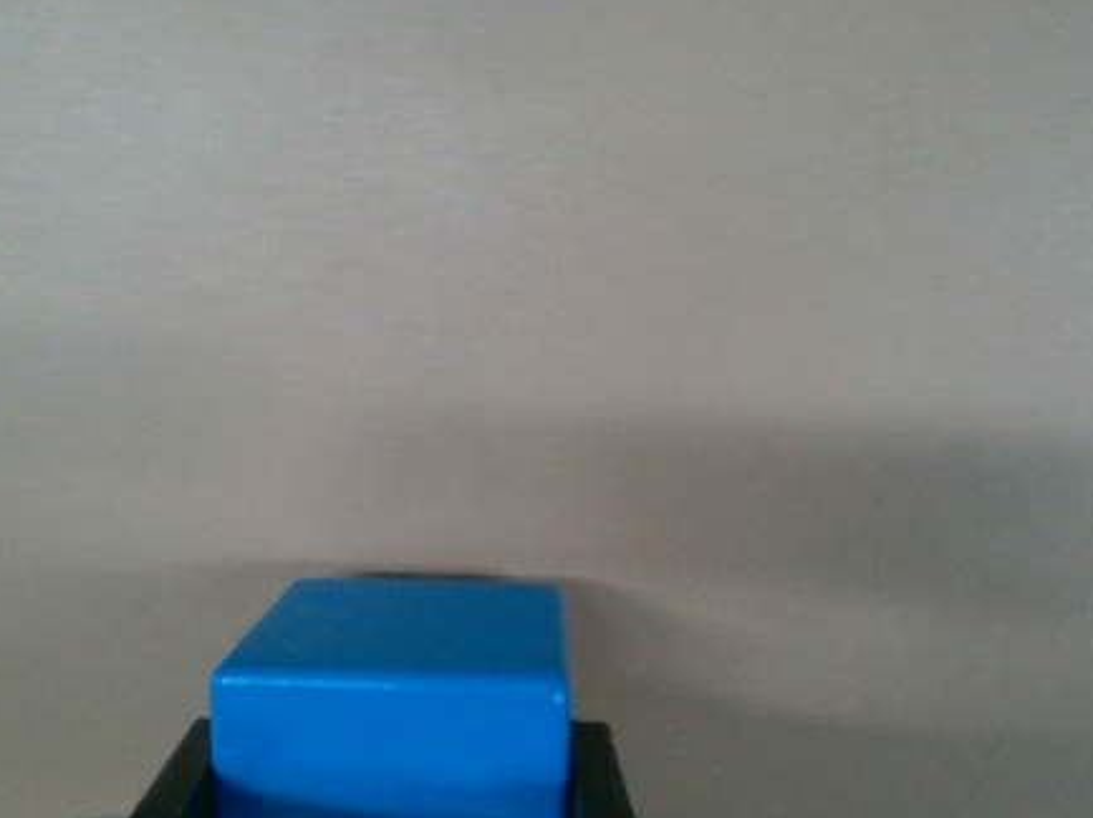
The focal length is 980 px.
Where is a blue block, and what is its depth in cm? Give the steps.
Pixel: (389, 708)
Edges: (218, 779), (563, 793)
Span in pixels = sqrt((563 - 218)^2 + (793 - 779)^2) = 345 px
True span ≈ 4.8 cm
Distance = focal length * true span / span in pixels = 980 * 4.8 / 345 = 13.6 cm
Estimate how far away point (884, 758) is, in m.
0.194
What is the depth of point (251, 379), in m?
0.195
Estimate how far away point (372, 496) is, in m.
0.196
